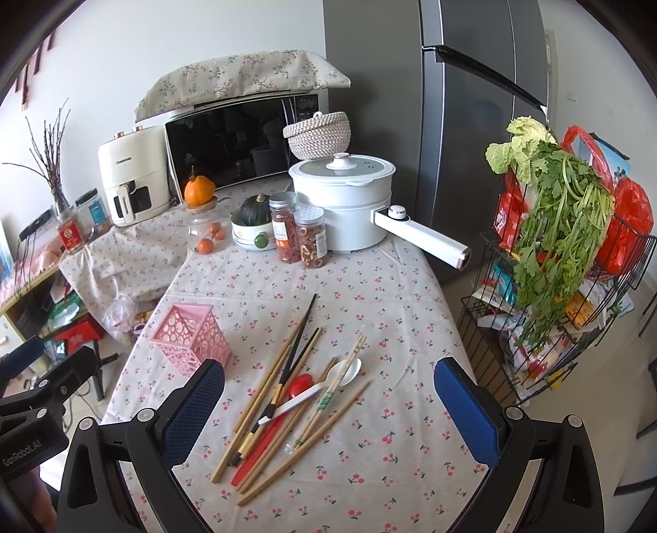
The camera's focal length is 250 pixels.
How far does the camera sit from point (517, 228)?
13.5 inches
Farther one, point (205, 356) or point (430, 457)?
point (205, 356)
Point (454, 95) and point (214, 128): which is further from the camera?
point (214, 128)
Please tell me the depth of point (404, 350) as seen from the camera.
14.4 inches
